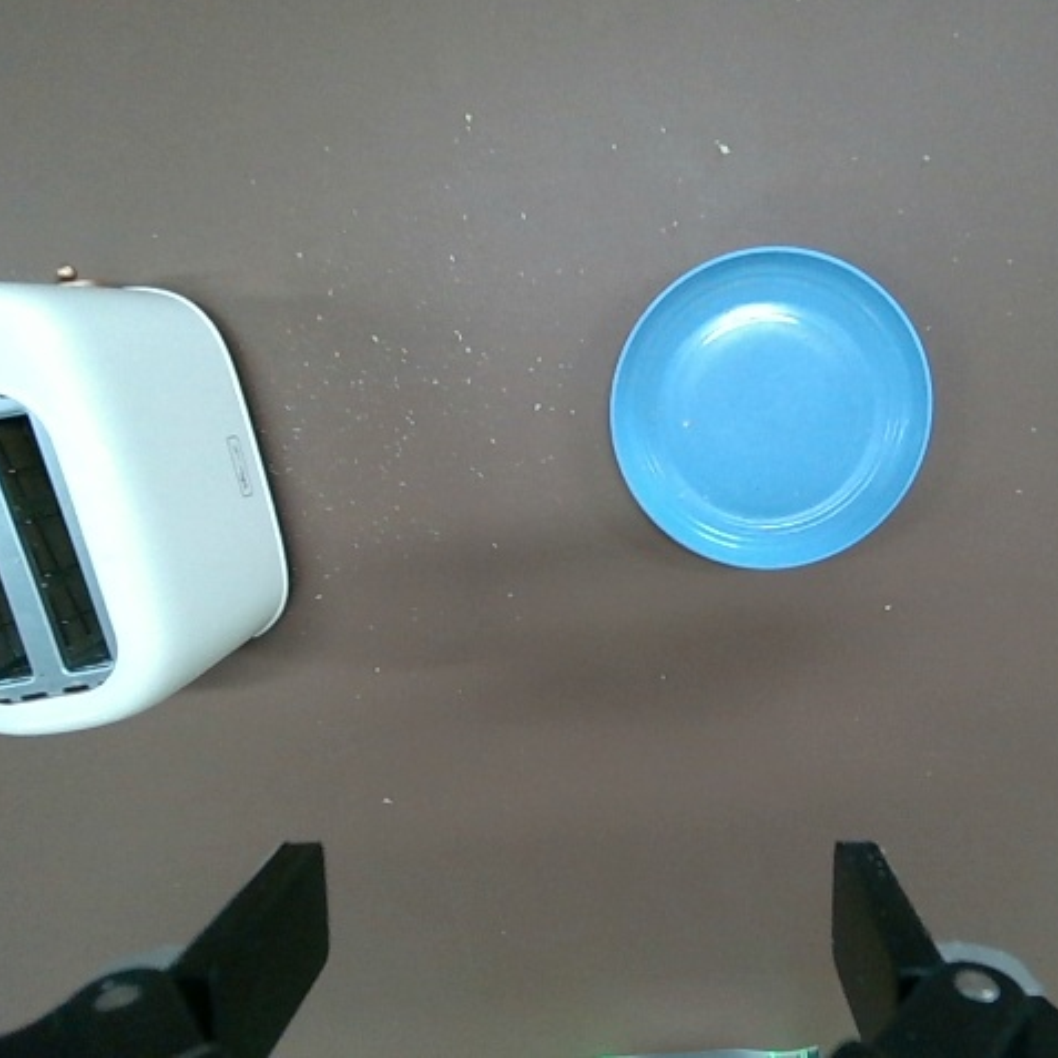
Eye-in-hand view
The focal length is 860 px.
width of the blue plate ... 20 centimetres
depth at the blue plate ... 54 centimetres
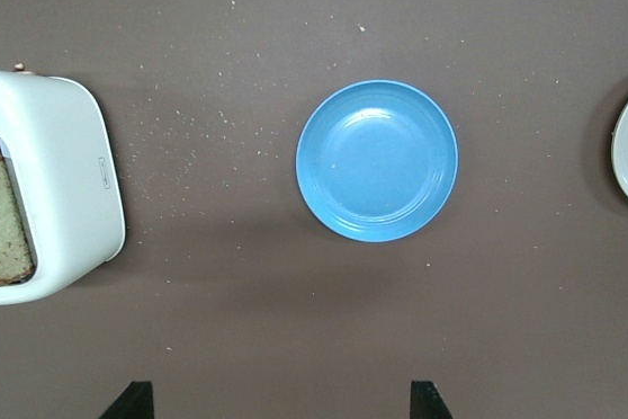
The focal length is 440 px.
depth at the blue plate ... 55 centimetres
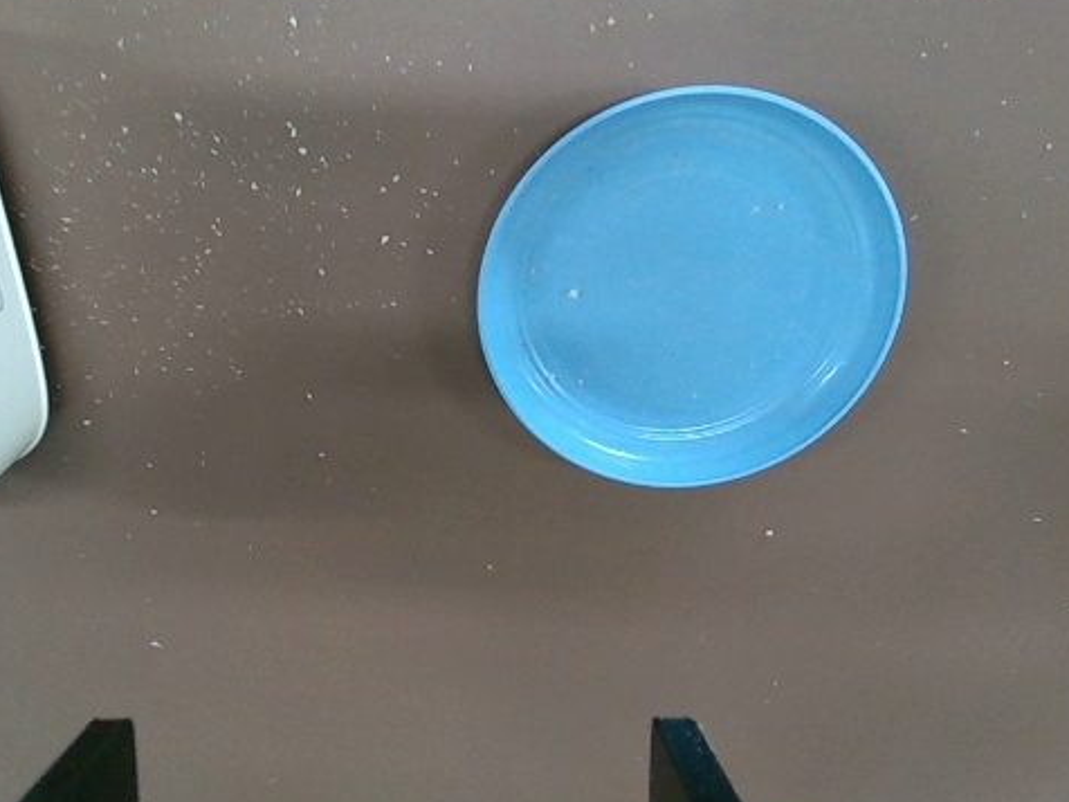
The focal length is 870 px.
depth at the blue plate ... 42 centimetres
